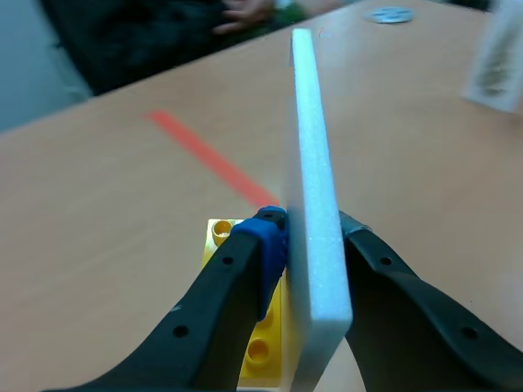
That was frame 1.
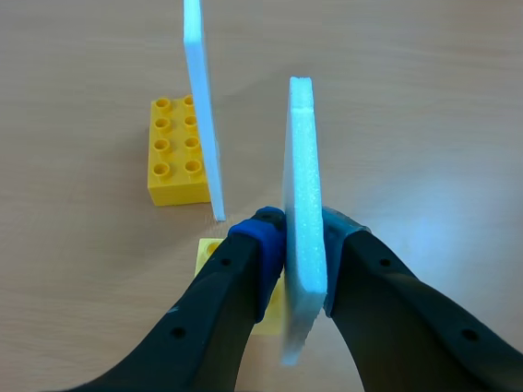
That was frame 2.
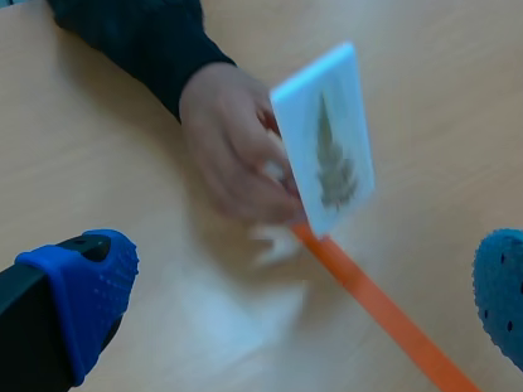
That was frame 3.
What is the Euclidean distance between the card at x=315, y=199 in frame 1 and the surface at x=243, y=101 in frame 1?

378 millimetres.

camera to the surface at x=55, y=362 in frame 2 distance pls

152 millimetres.

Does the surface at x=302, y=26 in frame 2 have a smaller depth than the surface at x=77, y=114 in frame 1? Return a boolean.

True

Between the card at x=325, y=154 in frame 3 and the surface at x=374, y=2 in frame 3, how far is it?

383 millimetres.

